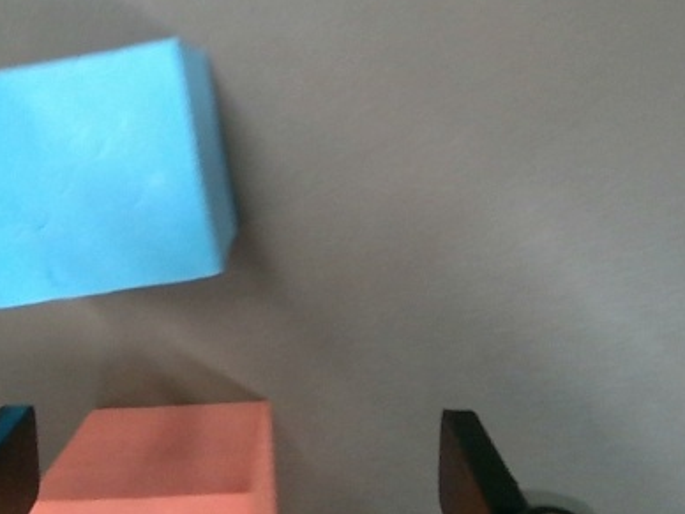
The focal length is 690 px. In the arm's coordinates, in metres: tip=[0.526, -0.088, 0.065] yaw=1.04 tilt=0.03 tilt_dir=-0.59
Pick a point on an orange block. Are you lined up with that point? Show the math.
Orange block: pixel (163, 498)
Spot straight below the gripper: (251, 348)
Error right in the image: about -0.021 m
Error up in the image: about -0.021 m
Image right, in the arm's axes = (cos(yaw), sin(yaw)) = (cos(1.04), sin(1.04)) = (0.506, 0.862)
Image up, in the arm's axes = (-sin(yaw), cos(yaw)) = (-0.862, 0.506)
Move = error right * image right + error up * image up = -0.021 * (0.506, 0.862) + (-0.021) * (-0.862, 0.506) = (0.007, -0.029) m
New position = tip + move = (0.526, -0.088) + (0.007, -0.029) = (0.533, -0.117) m
Length of the move = sqrt(0.007^2 + (-0.029)^2) = 0.030 m
Lined up (within 0.02 m)? 0.030 >= 0.02, so no
